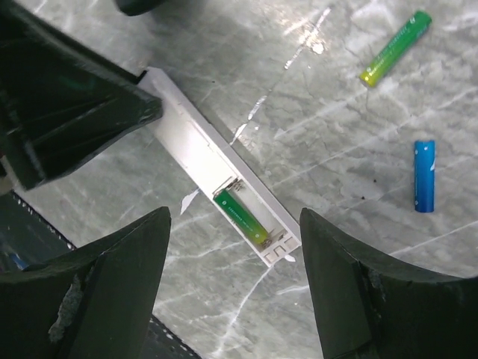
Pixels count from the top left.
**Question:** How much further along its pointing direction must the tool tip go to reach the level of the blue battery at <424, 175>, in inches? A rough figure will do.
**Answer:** 1 inch

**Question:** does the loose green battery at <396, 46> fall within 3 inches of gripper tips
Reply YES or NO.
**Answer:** NO

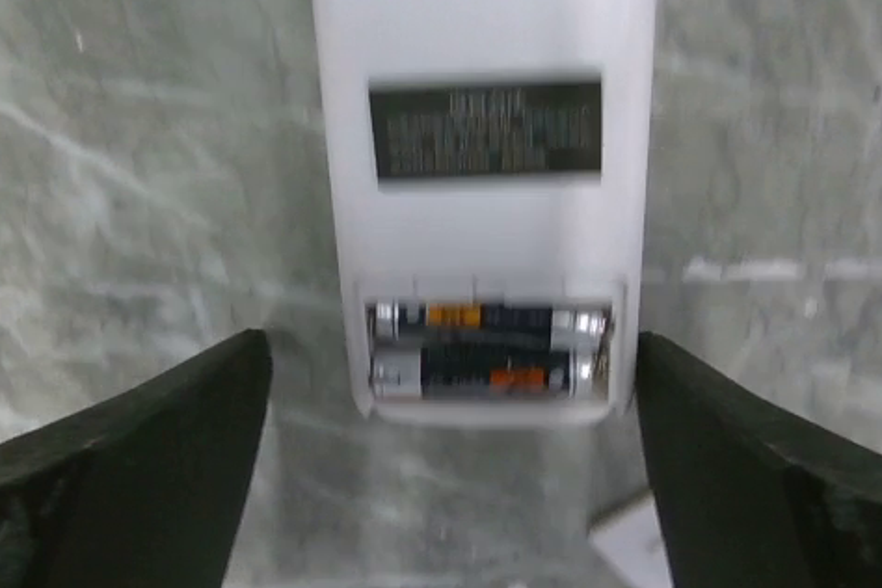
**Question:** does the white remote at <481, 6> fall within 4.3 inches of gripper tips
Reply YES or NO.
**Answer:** YES

